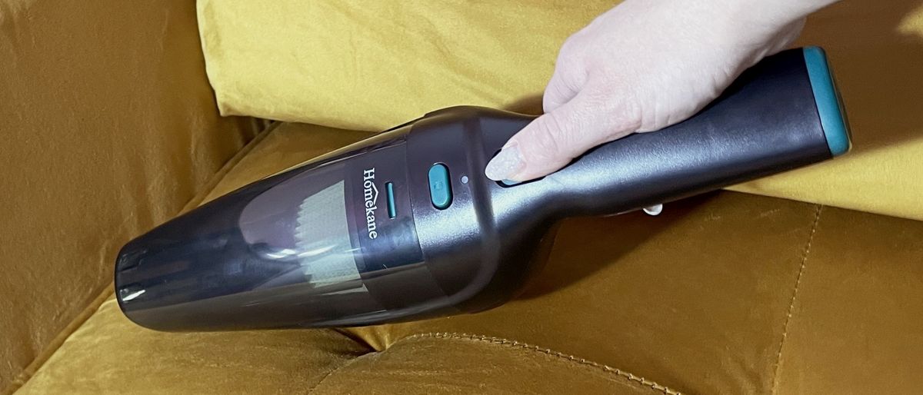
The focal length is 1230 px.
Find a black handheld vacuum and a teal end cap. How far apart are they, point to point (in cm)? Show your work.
Black handheld vacuum: at (448, 214), depth: about 64.6 cm
Teal end cap: at (827, 101), depth: about 57.8 cm
Offset across the image: about 18.7 cm
Depth offset = 64.6 - 57.8 = 6.8 cm
Straight-line distance = sqrt(offset across the image^2 + depth offset^2) = sqrt(18.7^2 + 6.8^2) = 19.9 cm
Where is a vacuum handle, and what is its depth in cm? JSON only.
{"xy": [717, 141], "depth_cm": 59.8}
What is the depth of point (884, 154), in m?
0.717
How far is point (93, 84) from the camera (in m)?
0.796
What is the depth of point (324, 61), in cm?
83.2
